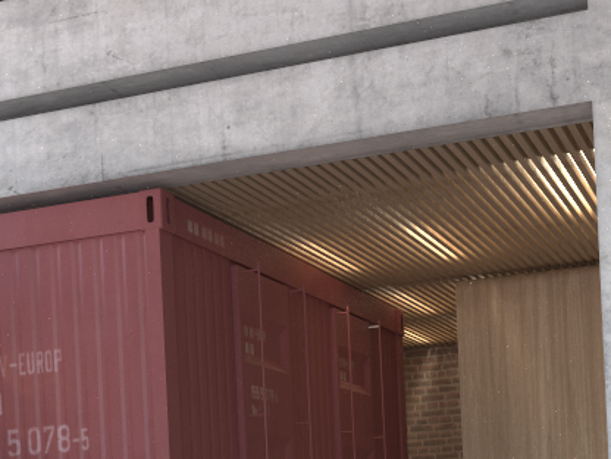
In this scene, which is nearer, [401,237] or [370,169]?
[370,169]

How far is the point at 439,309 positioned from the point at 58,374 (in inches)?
221

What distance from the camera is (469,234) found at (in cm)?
933

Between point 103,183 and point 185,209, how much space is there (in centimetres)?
53

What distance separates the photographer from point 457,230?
917 cm

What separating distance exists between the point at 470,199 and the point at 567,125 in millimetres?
1566

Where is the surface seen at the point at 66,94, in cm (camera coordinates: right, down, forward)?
(-138, -76, 782)

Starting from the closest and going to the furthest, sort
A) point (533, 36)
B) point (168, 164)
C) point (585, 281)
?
point (533, 36) → point (168, 164) → point (585, 281)

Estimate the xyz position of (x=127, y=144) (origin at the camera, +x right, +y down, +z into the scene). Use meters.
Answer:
(-1.00, -0.46, 7.51)

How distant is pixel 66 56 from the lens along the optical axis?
25.4 ft

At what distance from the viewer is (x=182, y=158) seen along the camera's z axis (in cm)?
736

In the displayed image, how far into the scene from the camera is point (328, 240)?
9.33 meters

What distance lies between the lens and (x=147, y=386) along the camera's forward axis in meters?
7.32

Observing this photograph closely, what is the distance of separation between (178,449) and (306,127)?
190 centimetres

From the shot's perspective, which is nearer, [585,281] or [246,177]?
[246,177]

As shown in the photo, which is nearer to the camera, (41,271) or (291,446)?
(41,271)

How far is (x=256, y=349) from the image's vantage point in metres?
8.60

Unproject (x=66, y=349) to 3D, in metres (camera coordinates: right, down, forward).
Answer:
(-1.39, 0.68, 7.54)

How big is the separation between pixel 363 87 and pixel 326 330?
3317mm

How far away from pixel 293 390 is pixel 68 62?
2.81 metres

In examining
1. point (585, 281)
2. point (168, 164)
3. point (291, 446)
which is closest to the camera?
point (168, 164)

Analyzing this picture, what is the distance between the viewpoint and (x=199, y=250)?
7981 mm

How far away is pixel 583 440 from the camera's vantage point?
10089 millimetres
